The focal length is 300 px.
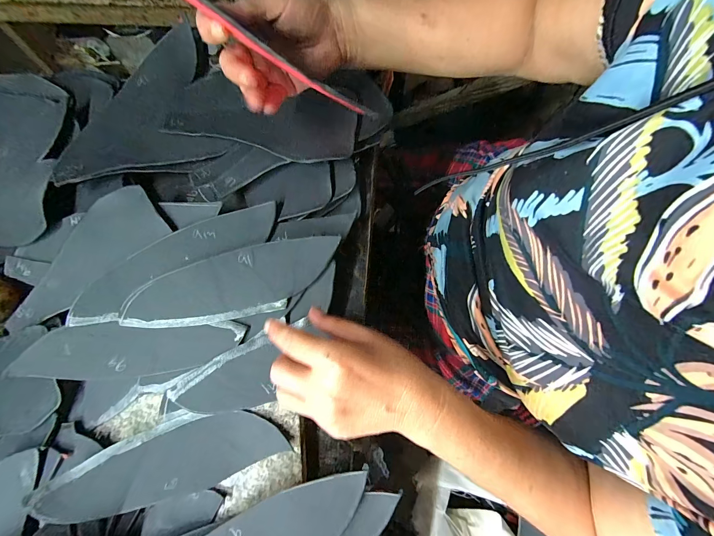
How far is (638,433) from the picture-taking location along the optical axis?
18.3cm

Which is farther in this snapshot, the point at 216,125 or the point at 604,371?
the point at 216,125

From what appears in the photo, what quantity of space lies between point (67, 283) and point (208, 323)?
164 millimetres

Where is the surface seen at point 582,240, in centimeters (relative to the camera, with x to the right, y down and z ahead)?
(15.3, -1.9, 20.3)

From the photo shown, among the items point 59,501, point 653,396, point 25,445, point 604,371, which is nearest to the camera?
point 653,396

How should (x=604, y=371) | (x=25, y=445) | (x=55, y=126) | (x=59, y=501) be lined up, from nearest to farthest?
(x=604, y=371)
(x=59, y=501)
(x=25, y=445)
(x=55, y=126)

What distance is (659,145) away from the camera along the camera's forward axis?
0.168 meters

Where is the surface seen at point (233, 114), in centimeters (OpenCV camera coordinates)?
(-13.9, -17.3, 33.9)

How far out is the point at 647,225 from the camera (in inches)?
6.81

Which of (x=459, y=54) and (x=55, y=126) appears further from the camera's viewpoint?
(x=55, y=126)

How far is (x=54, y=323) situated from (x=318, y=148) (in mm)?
347

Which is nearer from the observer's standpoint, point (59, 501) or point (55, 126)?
point (59, 501)

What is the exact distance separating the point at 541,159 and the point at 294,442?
335mm

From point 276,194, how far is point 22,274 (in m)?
0.286

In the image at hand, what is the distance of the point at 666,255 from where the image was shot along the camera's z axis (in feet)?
0.535

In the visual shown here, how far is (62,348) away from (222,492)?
0.214m

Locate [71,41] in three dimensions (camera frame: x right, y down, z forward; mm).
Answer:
(-904, -717, 949)

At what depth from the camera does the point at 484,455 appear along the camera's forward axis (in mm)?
233

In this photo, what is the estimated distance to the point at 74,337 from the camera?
0.299m

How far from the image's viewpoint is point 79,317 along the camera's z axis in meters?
0.297

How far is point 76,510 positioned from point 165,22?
43.28 inches

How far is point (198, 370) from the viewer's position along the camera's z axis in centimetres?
30.1

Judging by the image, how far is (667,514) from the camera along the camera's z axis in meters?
0.191
